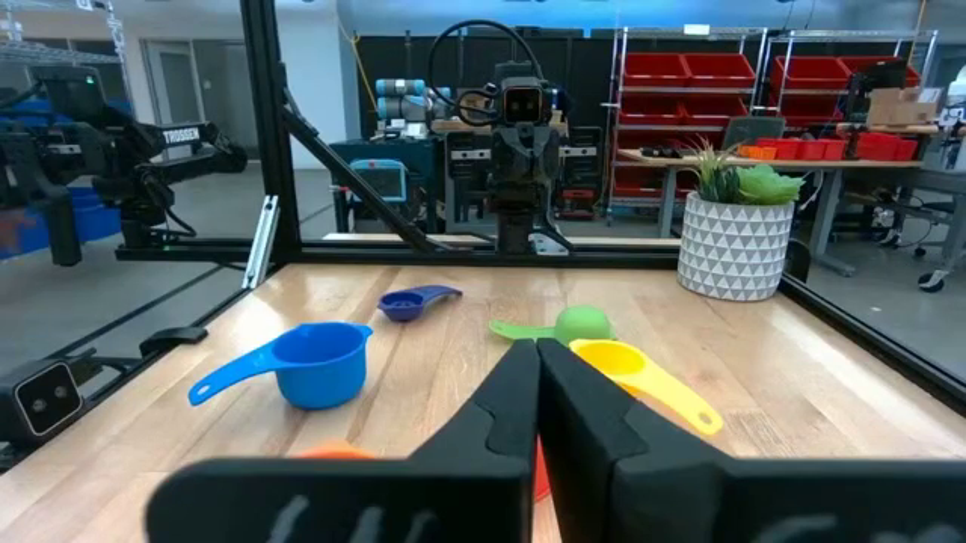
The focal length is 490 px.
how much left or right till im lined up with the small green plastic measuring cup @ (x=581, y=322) 88 mm to the right
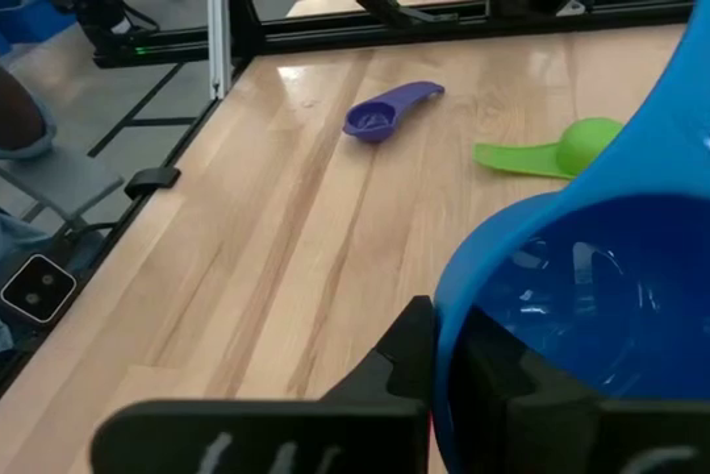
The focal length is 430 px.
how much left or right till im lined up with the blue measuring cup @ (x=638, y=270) 55 mm to the right
